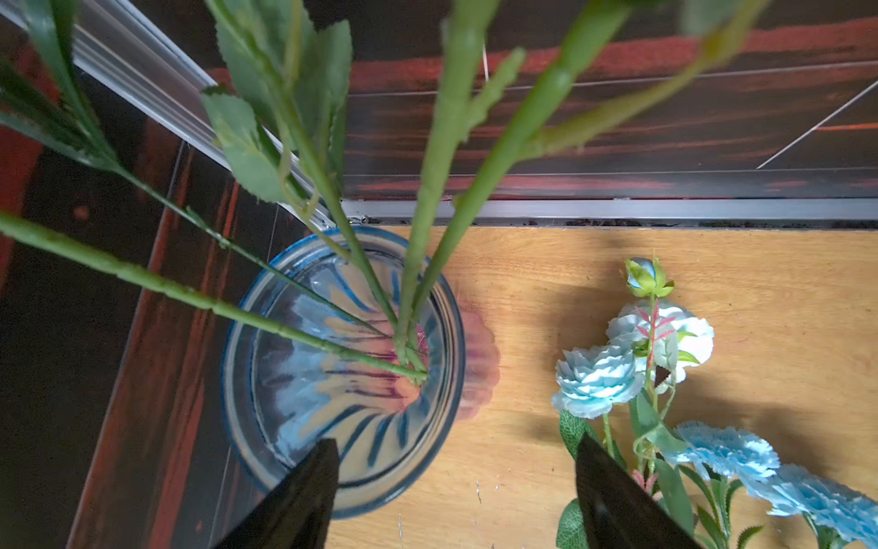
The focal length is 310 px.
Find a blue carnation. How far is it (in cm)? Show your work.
Location: (730, 450)
Edge pixels: (719, 474), (729, 427)
Span in pixels = √((729 − 719)² + (474 − 427)²) = 48 px
Actual span ≈ 3.6 cm
Distance from the camera = focal length × actual span / span in pixels = 310 × 3.6 / 48 = 23.2 cm
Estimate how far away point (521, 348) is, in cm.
31.2
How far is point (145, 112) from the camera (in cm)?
22.2
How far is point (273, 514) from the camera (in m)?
0.063
